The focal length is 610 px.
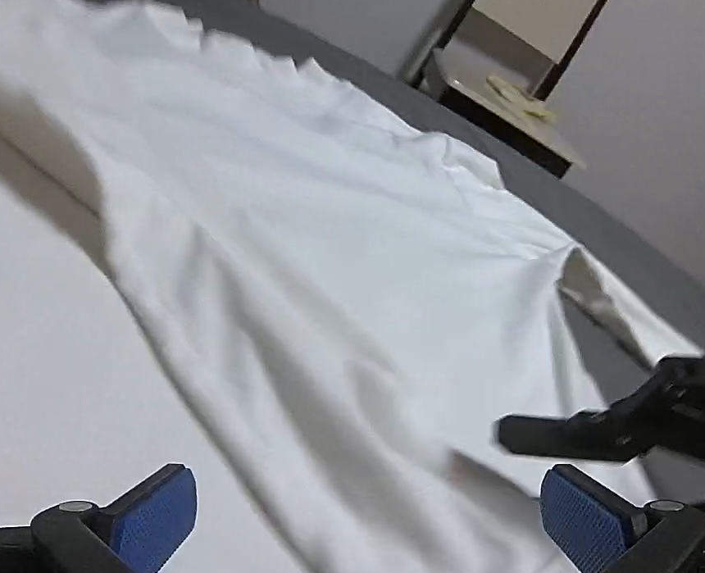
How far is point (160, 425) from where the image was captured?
194mm

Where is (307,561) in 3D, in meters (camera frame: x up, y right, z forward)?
(-0.086, -0.014, 0.181)

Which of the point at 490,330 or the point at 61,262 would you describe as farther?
the point at 490,330

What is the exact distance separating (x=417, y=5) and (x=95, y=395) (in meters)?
1.72

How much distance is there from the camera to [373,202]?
390 millimetres

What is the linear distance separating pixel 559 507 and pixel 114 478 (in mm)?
126

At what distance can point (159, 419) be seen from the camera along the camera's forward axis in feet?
0.64

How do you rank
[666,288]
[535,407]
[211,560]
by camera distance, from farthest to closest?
[666,288]
[535,407]
[211,560]

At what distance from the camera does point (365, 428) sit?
22.4 centimetres

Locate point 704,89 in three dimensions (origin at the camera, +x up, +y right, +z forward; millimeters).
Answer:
(661, 1140, 1711)

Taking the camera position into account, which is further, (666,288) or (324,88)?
(666,288)

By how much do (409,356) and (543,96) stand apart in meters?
1.63

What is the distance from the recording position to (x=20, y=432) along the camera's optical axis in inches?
6.49

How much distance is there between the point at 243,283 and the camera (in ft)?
0.82

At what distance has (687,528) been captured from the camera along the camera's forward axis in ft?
0.26

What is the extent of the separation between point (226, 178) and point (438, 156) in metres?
0.24

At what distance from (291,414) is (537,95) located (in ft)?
5.58

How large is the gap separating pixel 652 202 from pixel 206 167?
1.95 meters

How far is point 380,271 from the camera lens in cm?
33.0

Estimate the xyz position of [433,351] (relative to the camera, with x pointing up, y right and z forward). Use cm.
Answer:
(-3.1, 3.9, 29.9)

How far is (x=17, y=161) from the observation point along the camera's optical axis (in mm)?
247

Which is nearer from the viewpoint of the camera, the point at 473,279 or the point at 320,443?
the point at 320,443

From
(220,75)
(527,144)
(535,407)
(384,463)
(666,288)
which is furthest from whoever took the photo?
(527,144)
